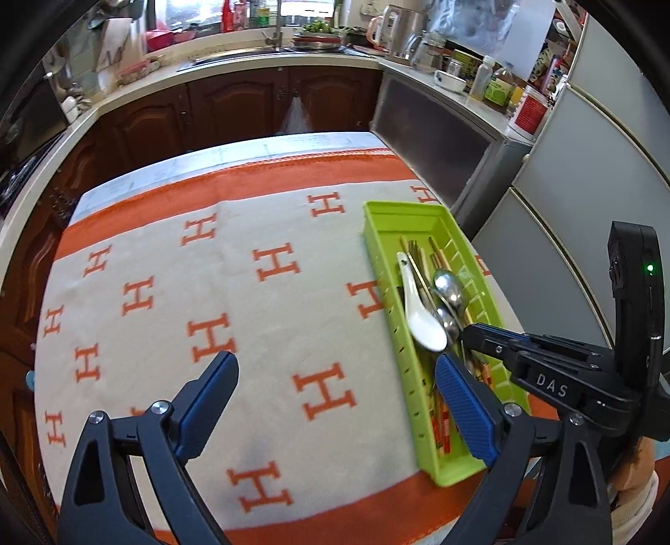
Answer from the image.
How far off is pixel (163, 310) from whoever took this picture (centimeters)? 23.3 cm.
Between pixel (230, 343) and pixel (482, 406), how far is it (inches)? 8.6 in.
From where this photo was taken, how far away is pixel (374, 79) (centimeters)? 79.0 cm.
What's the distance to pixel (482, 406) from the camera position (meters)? 0.071 m.
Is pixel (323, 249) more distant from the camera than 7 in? Yes.
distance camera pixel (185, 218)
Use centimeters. 30.4 cm.
